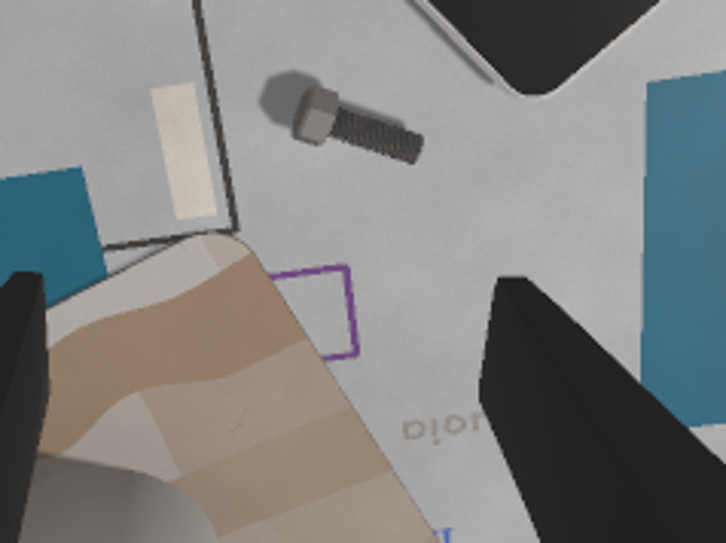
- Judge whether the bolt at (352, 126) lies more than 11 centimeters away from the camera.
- Yes.
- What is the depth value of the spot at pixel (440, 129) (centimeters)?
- 23.9 centimeters or so.
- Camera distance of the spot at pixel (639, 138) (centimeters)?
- About 24.7 centimeters from the camera.
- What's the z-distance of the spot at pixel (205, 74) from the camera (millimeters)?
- Around 223 millimeters.
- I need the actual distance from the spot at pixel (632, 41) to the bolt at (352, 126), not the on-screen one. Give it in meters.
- It comes to 0.069 meters.
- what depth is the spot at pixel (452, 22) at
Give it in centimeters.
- Depth: 21.7 centimeters.
